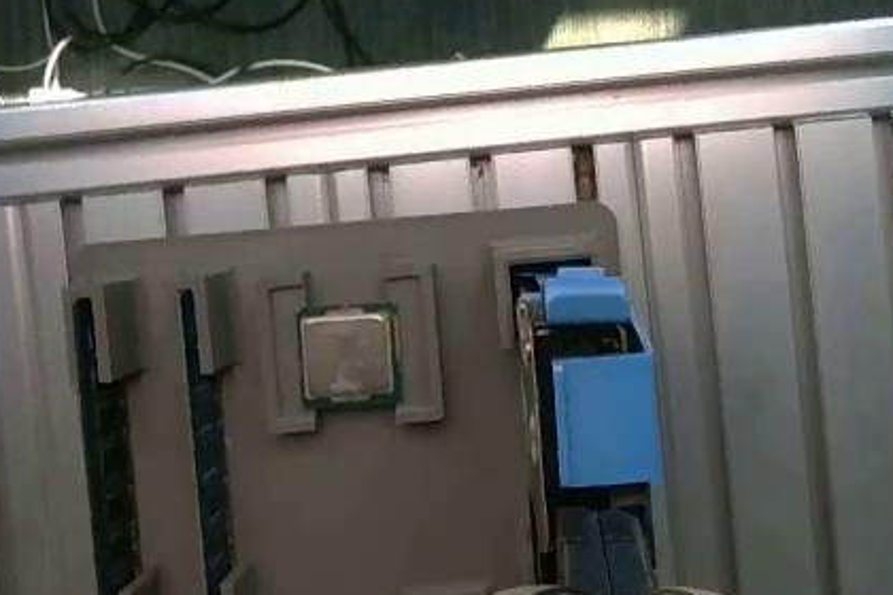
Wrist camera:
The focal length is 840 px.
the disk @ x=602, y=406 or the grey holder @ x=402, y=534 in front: disk
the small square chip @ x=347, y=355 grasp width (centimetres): 3.5
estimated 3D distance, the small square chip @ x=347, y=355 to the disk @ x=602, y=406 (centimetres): 16.0
